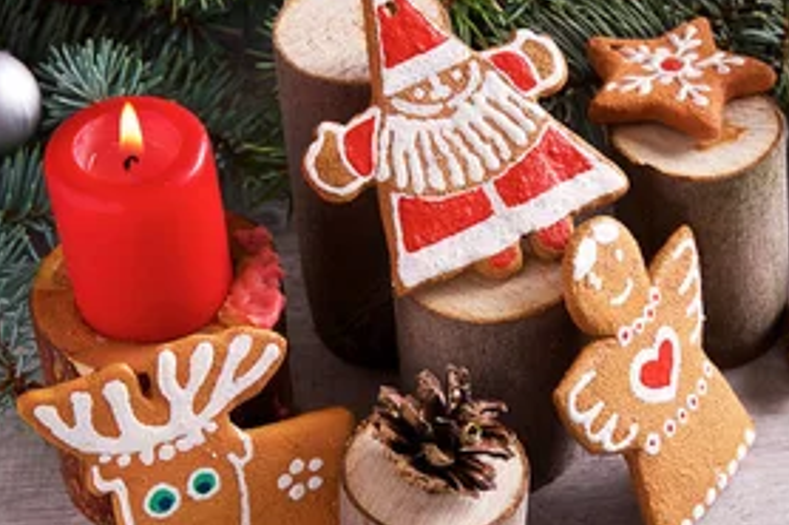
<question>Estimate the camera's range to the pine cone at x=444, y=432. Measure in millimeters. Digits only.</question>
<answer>878</answer>
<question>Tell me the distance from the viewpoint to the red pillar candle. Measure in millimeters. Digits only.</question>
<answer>872</answer>
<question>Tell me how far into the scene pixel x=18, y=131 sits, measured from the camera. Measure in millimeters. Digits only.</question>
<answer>1018</answer>
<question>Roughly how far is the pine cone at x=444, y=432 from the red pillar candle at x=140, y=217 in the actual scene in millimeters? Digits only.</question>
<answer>112</answer>
